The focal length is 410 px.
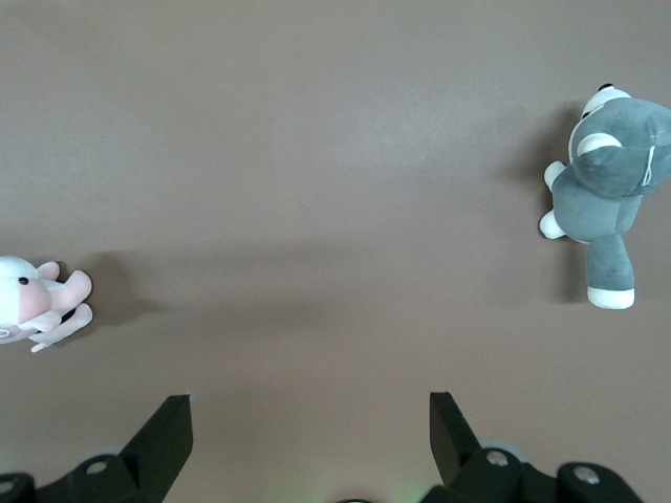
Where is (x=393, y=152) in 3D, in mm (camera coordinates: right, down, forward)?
(82, -148, 597)

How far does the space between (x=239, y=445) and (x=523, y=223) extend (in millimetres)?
590

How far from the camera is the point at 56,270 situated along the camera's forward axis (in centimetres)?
64.2

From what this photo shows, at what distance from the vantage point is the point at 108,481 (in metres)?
0.098

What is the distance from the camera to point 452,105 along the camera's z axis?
0.582 metres

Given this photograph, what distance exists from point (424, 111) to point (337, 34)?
0.165 metres

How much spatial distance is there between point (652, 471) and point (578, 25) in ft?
2.305

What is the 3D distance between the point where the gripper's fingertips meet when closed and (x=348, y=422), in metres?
0.557

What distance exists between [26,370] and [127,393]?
0.584ft

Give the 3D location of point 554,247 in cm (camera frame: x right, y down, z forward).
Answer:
(32.6, -0.8, 60.8)

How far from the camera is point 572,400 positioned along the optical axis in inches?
25.46

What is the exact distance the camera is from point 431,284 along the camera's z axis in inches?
24.71

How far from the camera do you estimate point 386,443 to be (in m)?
0.676

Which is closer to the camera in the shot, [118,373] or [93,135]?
[93,135]

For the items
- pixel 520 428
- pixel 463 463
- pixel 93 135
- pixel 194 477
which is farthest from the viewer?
pixel 194 477

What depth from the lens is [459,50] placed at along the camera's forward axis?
56.9 cm

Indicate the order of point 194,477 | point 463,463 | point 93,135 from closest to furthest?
point 463,463 → point 93,135 → point 194,477

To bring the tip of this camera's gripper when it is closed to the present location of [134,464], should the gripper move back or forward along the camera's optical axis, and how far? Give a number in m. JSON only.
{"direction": "back", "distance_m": 0.051}

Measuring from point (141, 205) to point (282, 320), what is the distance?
284mm

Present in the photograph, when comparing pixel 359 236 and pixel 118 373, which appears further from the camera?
pixel 118 373

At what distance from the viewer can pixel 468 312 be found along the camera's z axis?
2.074ft

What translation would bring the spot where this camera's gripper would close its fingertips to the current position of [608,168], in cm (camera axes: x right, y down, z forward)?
(31.3, -15.5, 28.5)

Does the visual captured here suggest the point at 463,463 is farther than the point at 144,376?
No

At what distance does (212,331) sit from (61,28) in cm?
50.5

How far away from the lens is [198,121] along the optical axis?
0.603 meters

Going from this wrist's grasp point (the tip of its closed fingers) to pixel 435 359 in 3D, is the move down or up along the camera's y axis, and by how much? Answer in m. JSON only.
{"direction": "down", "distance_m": 0.111}

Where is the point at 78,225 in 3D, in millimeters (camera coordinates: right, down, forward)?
(-413, -44, 640)
